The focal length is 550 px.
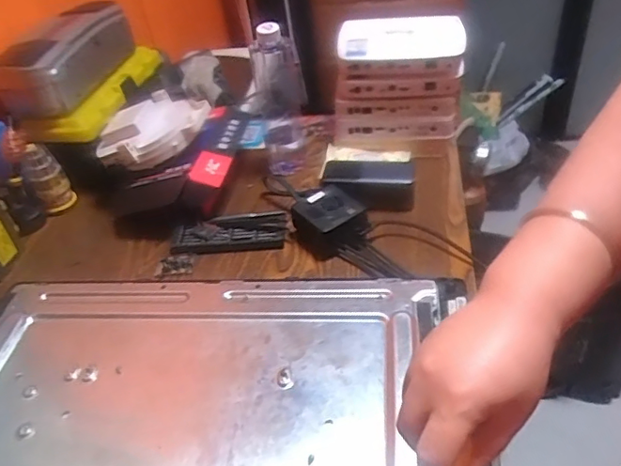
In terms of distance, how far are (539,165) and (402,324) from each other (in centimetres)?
157.5

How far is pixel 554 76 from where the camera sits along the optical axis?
1.883 meters

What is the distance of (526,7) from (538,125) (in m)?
0.401

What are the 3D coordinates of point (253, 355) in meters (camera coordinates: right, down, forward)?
(-0.059, 0.127, 0.567)

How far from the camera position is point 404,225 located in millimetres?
717

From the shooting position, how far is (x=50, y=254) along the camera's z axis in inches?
28.15

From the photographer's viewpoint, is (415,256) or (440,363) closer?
(440,363)

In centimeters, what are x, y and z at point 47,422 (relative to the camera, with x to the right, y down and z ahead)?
(-25.3, 18.2, 52.8)

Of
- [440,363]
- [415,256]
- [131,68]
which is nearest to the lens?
[440,363]

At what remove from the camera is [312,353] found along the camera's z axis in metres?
0.564

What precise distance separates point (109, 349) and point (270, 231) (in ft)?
0.809

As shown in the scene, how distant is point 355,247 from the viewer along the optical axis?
2.304ft

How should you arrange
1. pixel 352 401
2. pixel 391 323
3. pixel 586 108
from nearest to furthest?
pixel 352 401, pixel 391 323, pixel 586 108

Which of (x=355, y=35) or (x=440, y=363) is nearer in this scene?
(x=440, y=363)

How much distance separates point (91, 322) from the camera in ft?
2.031

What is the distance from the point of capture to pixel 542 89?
1870mm

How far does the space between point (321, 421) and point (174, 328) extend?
0.198 meters

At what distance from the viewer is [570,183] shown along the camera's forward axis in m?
0.349

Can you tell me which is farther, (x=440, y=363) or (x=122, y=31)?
(x=122, y=31)

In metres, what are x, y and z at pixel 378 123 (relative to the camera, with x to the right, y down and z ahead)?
(0.101, -0.163, 0.816)

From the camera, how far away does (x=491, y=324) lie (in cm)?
32.3

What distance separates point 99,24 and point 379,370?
61.6 cm

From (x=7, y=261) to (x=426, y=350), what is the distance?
0.592 m
